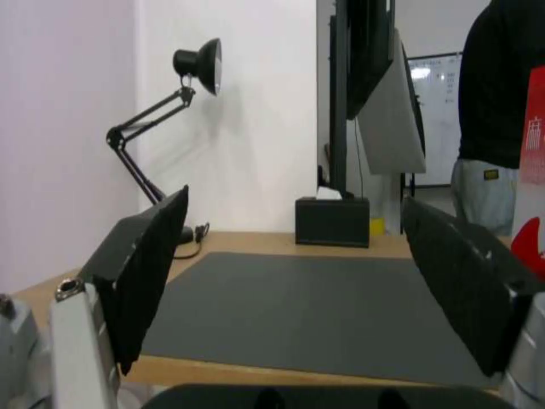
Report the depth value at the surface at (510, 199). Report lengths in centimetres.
Somewhere near 116.7 centimetres.
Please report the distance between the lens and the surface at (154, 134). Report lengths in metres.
It's about 1.040 metres away.
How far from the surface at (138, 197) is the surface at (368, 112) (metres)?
About 1.650 metres.
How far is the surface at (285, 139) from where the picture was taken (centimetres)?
About 94.4 centimetres from the camera.
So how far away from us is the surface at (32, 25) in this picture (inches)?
Roughly 26.2 inches from the viewpoint.
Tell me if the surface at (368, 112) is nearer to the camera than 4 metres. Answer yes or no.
yes
